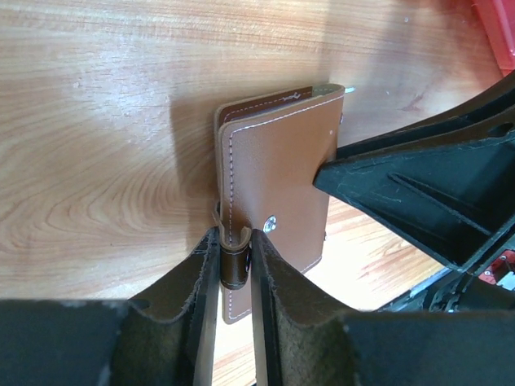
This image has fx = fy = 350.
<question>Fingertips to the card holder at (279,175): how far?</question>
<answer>That's about 1.3 inches.</answer>
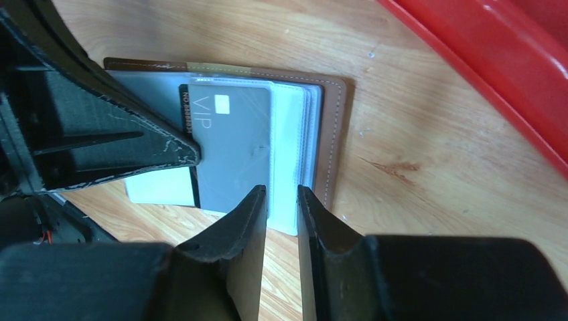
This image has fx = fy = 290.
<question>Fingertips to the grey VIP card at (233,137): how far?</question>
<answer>That's about 1.7 inches.</answer>
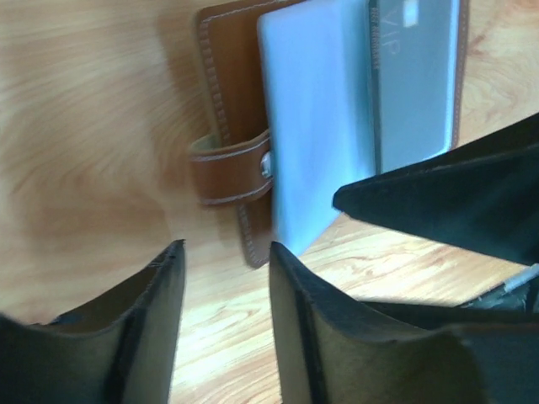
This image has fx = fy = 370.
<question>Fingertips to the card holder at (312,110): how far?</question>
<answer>That's about 2.5 inches.</answer>
